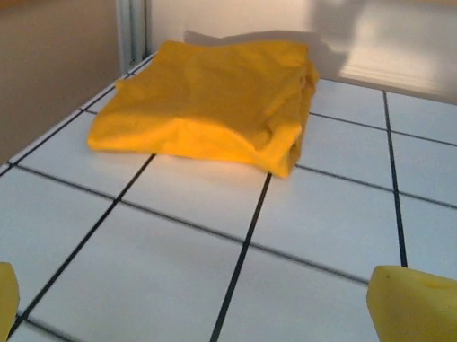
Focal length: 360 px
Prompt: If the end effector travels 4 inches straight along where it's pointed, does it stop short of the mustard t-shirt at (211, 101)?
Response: Yes

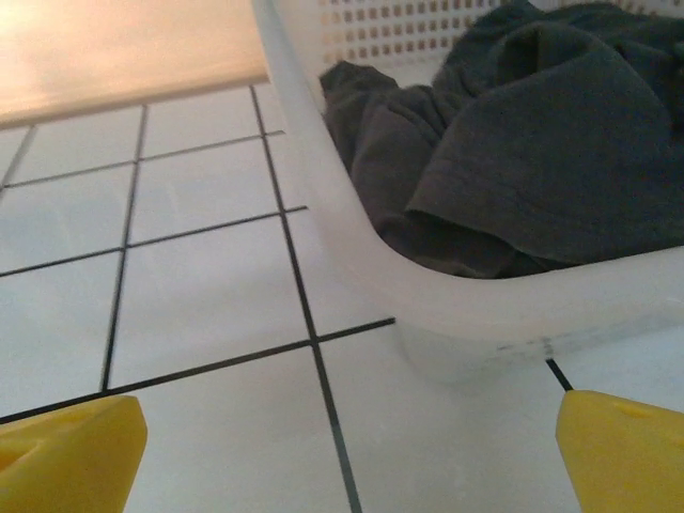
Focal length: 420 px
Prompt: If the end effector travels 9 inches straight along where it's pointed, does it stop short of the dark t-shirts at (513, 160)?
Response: No

